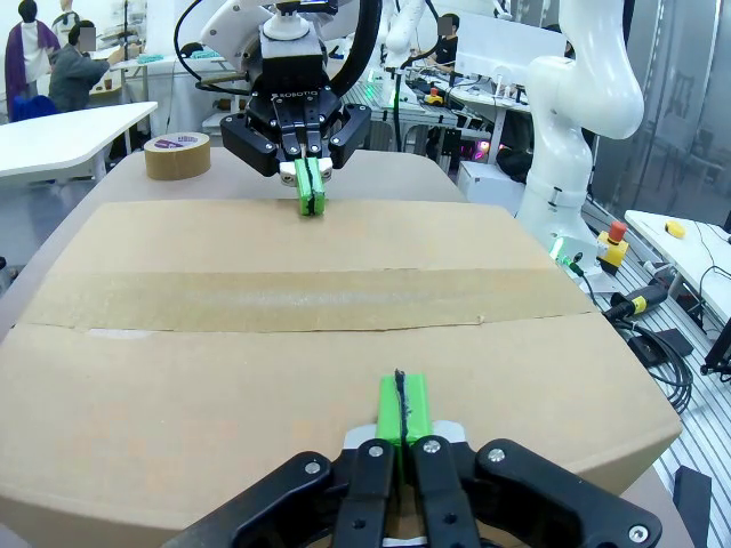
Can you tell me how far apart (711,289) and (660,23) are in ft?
9.538

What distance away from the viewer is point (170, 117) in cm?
308.6

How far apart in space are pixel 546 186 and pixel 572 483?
65.2 centimetres

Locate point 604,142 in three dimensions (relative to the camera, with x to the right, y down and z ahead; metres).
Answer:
(2.091, -1.177, 3.011)

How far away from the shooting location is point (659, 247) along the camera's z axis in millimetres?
783

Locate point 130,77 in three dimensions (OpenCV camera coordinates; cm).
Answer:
(-184.3, -160.1, 264.8)

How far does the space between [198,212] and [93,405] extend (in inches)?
6.50

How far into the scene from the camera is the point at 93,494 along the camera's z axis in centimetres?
10.4

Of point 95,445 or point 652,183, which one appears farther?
point 652,183

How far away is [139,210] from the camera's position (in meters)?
0.262

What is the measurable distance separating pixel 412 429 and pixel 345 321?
0.082 meters

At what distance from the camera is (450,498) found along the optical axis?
0.081 m

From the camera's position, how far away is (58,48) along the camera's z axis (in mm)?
2776

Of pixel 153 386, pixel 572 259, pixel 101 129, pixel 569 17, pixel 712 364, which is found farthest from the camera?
pixel 101 129

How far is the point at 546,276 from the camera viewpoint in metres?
0.244

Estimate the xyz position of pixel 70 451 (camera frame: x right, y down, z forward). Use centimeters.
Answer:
(-10.6, 6.3, 11.4)

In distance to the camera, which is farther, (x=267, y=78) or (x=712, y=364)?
(x=712, y=364)

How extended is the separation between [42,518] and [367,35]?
1.204 feet

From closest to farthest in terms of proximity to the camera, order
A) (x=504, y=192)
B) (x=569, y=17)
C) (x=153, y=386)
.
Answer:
(x=153, y=386) → (x=569, y=17) → (x=504, y=192)

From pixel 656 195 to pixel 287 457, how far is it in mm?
3541

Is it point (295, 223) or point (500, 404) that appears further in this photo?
point (295, 223)

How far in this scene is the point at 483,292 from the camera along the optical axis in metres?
0.220

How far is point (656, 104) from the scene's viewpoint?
243.5 centimetres
